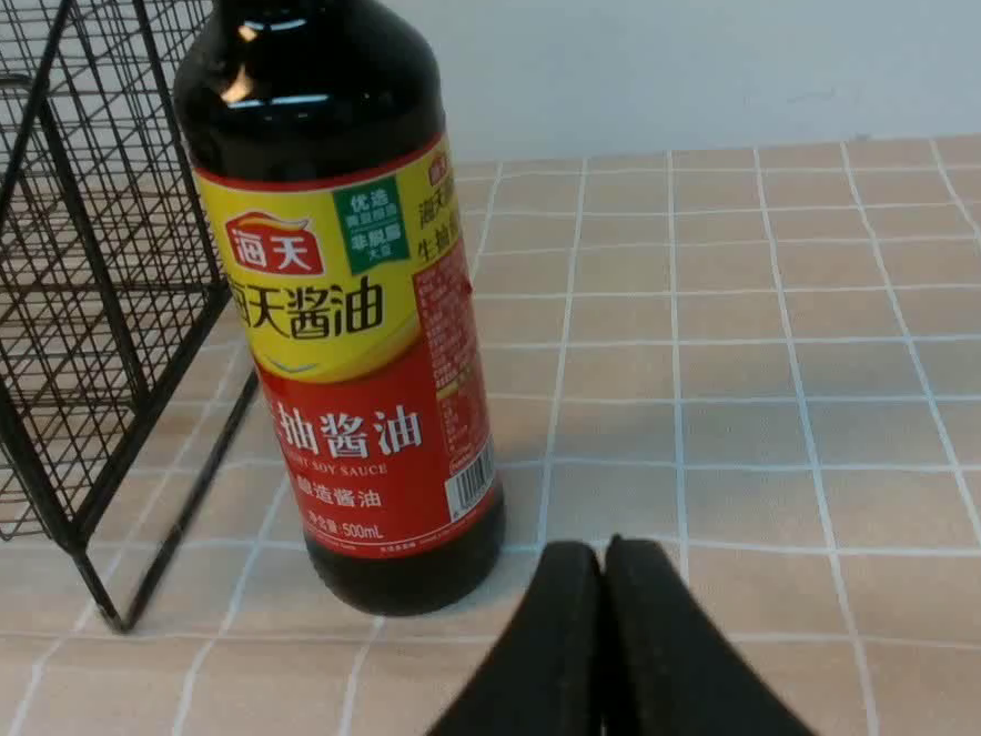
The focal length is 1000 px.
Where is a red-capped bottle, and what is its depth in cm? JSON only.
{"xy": [307, 77], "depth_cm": 21.8}
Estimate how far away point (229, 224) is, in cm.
23.6
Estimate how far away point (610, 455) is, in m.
0.391
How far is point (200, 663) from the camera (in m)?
0.325
